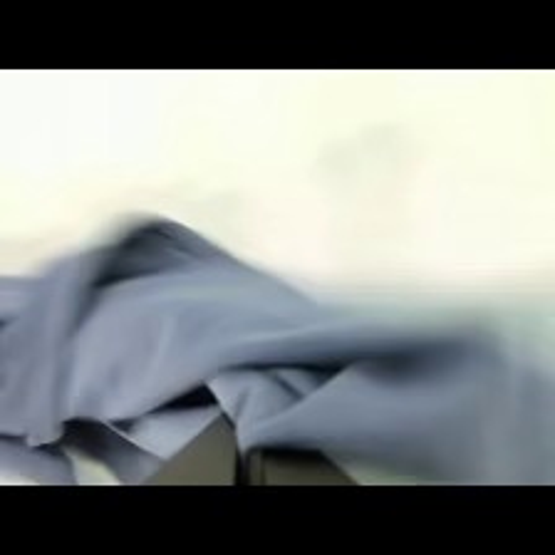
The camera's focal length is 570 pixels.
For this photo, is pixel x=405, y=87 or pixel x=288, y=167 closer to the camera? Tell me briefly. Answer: Between pixel x=288, y=167 and pixel x=405, y=87, the nearer to the camera turns out to be pixel x=405, y=87.
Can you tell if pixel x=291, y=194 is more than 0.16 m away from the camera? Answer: Yes.
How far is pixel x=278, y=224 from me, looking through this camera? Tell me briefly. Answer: In camera coordinates, pixel x=278, y=224 has a depth of 0.254 m.
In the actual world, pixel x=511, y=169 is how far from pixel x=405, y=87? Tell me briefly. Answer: The straight-line distance between pixel x=511, y=169 and pixel x=405, y=87 is 0.046 m.
